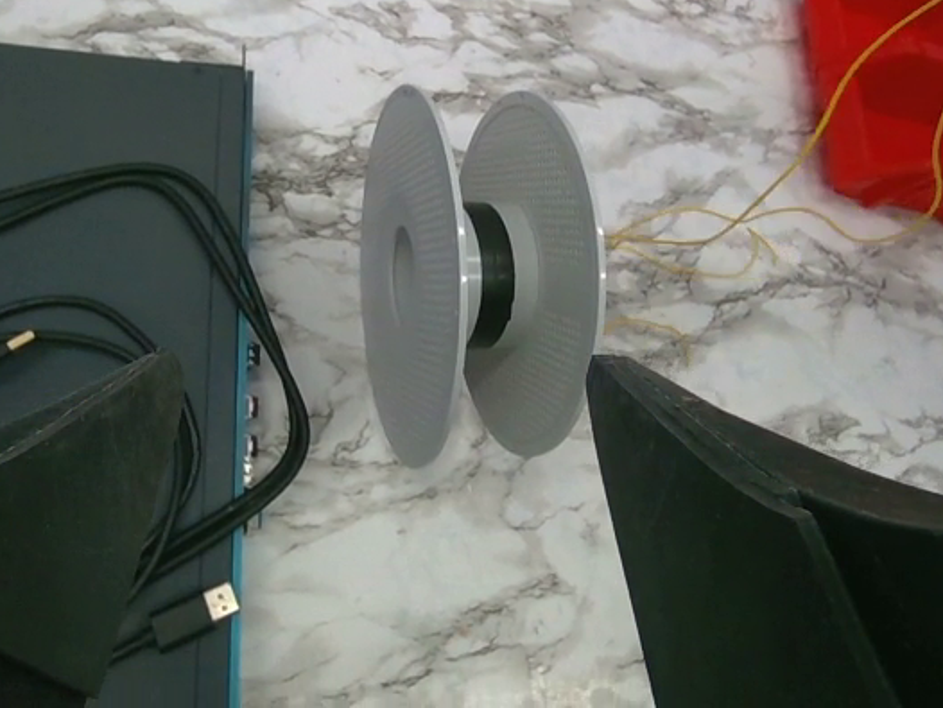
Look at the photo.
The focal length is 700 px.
If a printer prints this photo starting from its bottom edge, which of the spool at pixel (483, 278) or the USB plug at pixel (208, 604) gets printed first?
=> the USB plug
With a horizontal ruler's zero at the left edge of the photo, which has the larger reading, the spool at pixel (483, 278) or the USB plug at pixel (208, 604)?
=> the spool
If pixel rows were numbered from the bottom of the photo upward, which of the spool at pixel (483, 278) or the USB plug at pixel (208, 604) would sit on a lower-numbered row?
=> the USB plug
In an unmirrored copy of the camera image, which side of the USB plug at pixel (208, 604) would the spool at pixel (483, 278) appear on: right or left?
=> right
